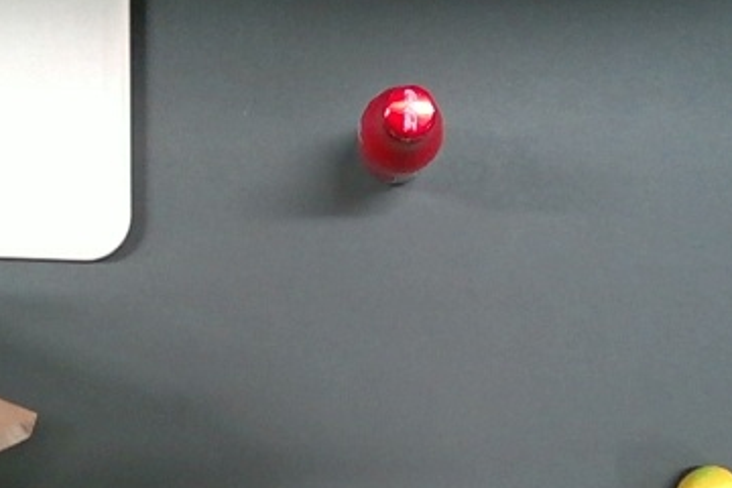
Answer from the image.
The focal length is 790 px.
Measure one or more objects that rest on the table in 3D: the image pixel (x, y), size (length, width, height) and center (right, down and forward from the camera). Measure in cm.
- red bottle: [399, 131], [4.6, 3.8, 18.8], [1.8, -6.1, 51.7] cm

